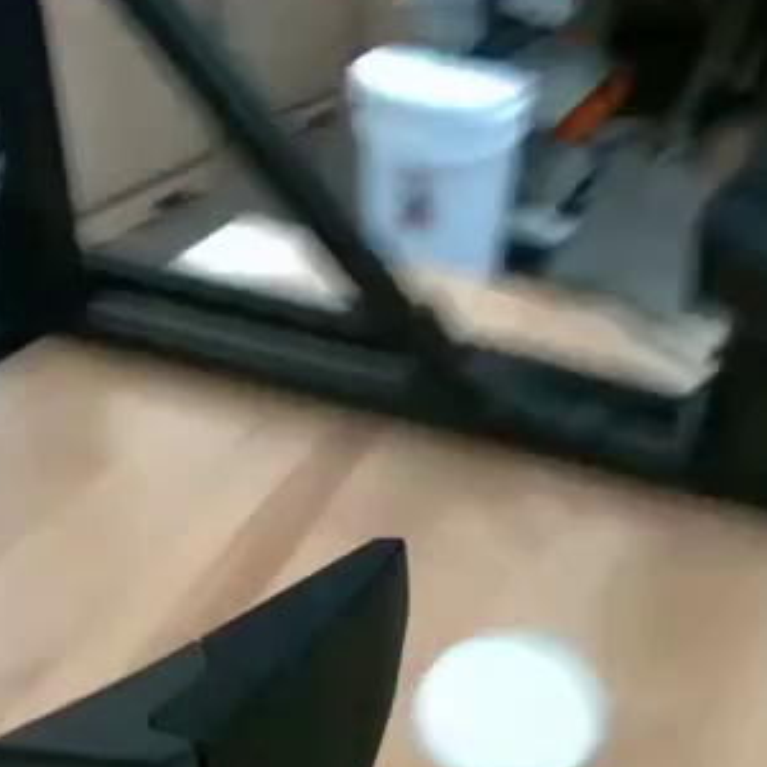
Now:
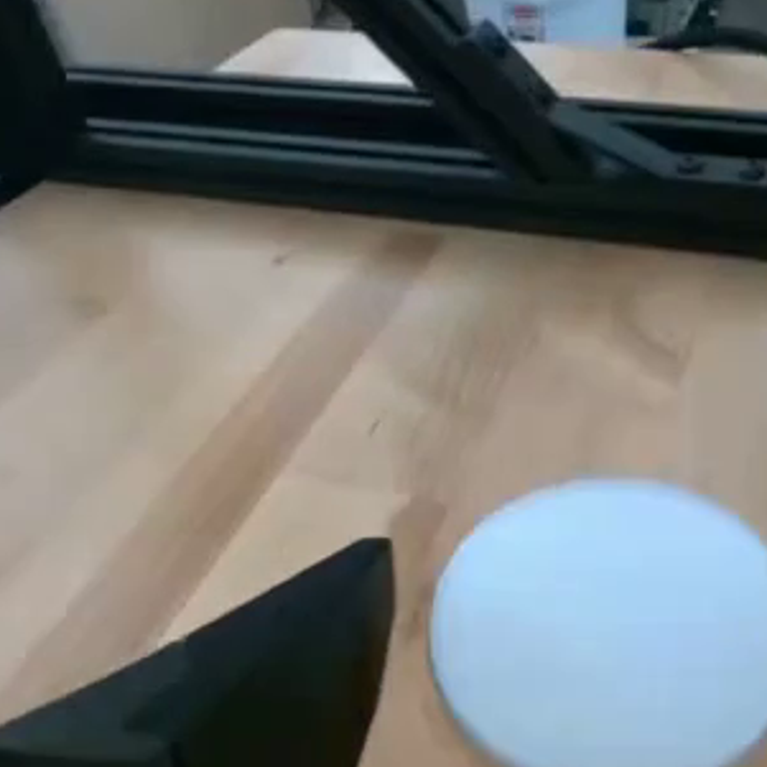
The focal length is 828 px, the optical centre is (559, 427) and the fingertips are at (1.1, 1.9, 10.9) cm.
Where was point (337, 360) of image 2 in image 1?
[299, 522]
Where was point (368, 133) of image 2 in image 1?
[323, 343]
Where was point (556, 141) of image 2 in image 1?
[469, 380]
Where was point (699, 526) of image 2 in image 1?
[563, 662]
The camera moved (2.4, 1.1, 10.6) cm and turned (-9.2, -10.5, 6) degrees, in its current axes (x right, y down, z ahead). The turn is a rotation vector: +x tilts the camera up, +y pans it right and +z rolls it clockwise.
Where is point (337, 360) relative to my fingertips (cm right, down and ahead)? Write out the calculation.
Same point in image 1: (299, 522)
Lens distortion: small
Without the rotation = (299, 522) rotated by (9.2, 10.5, -6) degrees = (464, 405)
Parallax in x = 464 - 337 = 127 px
Pixels from centre = 464 - 559 = -95 px
Depth = (focal length * move right - pixels from centre * move ahead) / parallax = (828 * 2.4 - (-95) * 10.6) / 127 = (1987.2 - (-1007)) / 127 = 2994.2 / 127 = 23.6 cm
Right of the camera = (x - centre x) * depth / focal length = (337 - 559) * 23.6 / 828 = -6.3 cm
Down from the camera = (y - centre y) * depth / focal length = (360 - 427) * 23.6 / 828 = -1.9 cm
From the fingertips = (right, down, depth) - fingertips = (-6.3, -1.9, 23.6) - (1.1, 1.9, 10.9) = (-7.4, -3.8, 12.7) cm
If I closed now, would that point be between the fingertips? no
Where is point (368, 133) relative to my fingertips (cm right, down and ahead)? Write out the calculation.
Same point in image 1: (323, 343)
Lens distortion: small
Without the rotation = (323, 343) rotated by (9.2, 10.5, -6) degrees = (462, 228)
Parallax in y = 228 - 133 = 95 px
Pixels from centre = 228 - 427 = -199 px
Depth = (focal length * move down - pixels from centre * move ahead) / parallax = (828 * 1.1 - (-199) * 10.6) / 95 = (910.8 - (-2109.4)) / 95 = 3020.2 / 95 = 31.8 cm
Right of the camera = (x - centre x) * depth / focal length = (368 - 559) * 31.8 / 828 = -7.3 cm
Down from the camera = (y - centre y) * depth / focal length = (133 - 427) * 31.8 / 828 = -11.3 cm
From the fingertips = (right, down, depth) - fingertips = (-7.3, -11.3, 31.8) - (1.1, 1.9, 10.9) = (-8.4, -13.2, 20.9) cm
If I closed now, would that point be between the fingertips? no
